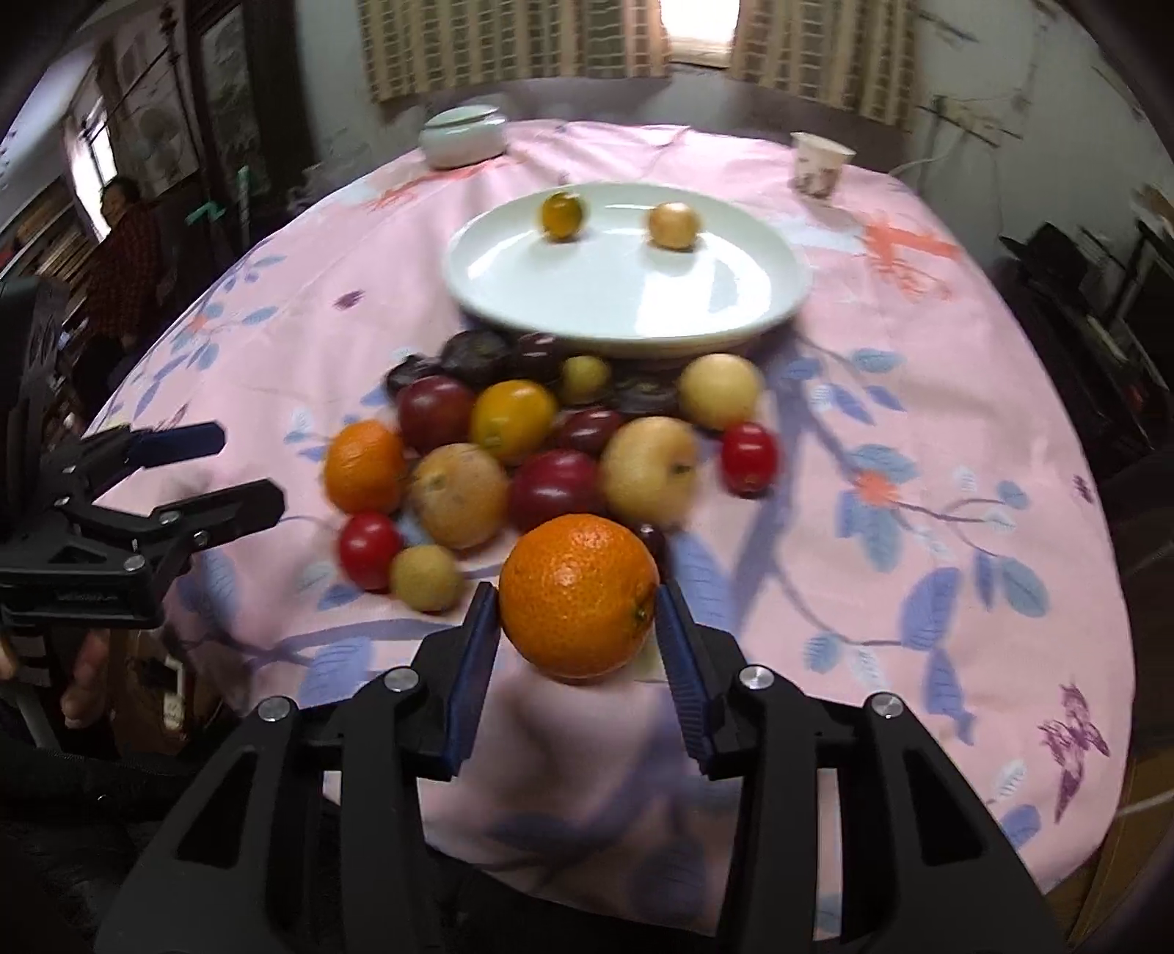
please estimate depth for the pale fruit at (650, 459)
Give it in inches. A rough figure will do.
7 inches

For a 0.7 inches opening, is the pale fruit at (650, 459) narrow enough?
no

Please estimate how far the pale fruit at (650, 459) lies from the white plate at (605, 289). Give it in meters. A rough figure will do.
0.17 meters

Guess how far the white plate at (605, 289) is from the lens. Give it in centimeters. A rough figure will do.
29 centimeters

